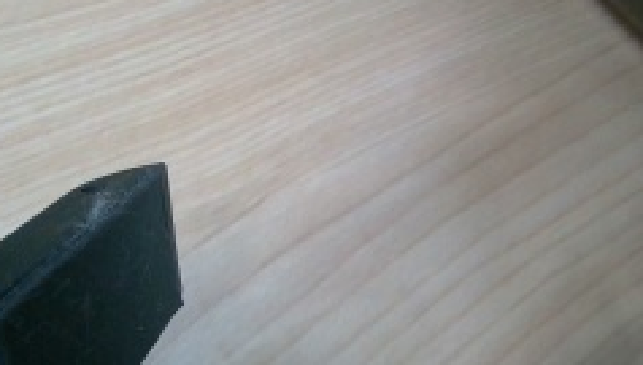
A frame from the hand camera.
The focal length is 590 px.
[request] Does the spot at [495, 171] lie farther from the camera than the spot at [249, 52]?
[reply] no
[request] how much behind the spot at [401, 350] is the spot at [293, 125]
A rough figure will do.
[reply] approximately 0.03m
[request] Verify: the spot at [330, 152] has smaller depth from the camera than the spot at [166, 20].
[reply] yes
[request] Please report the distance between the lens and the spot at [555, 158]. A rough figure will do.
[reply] approximately 0.14m
